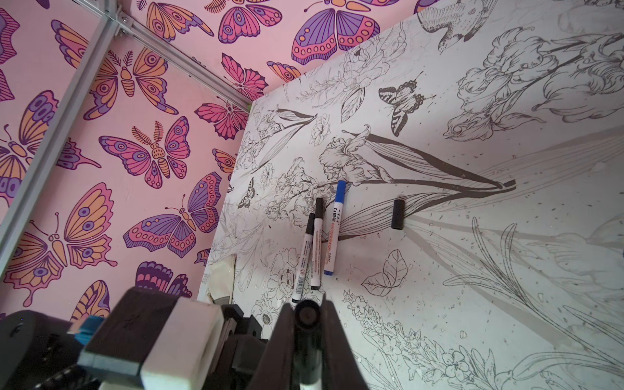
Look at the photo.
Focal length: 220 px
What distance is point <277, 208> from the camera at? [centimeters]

Around 47.1 centimeters.

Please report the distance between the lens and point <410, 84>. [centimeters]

Approximately 32.5 centimeters.

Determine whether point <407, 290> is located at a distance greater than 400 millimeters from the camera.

no

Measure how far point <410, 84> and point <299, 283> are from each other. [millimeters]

My estimate is 333 millimeters.

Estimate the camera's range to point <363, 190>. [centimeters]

That's 33.1 centimeters.

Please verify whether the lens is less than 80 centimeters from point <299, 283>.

yes

